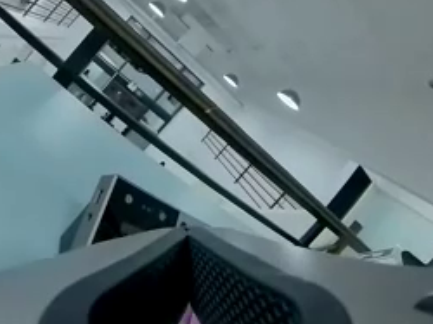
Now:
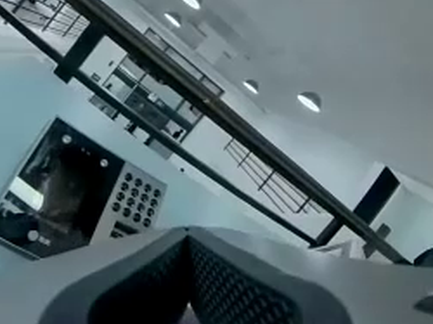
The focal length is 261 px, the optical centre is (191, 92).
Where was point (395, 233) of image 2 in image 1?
[366, 230]
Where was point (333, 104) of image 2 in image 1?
[312, 104]
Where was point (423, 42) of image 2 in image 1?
[404, 51]
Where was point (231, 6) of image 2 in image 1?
out of view
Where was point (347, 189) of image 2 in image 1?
[320, 185]
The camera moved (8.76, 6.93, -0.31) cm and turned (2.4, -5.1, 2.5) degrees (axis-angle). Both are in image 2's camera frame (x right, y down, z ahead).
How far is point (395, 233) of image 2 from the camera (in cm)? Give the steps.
Same point in image 1: (366, 230)
Lens distortion: too large to triangulate
Depth ≈ 389.5 cm
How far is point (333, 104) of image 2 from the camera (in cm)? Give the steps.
Same point in image 1: (312, 104)
Lens distortion: too large to triangulate
Depth ≈ 491.0 cm
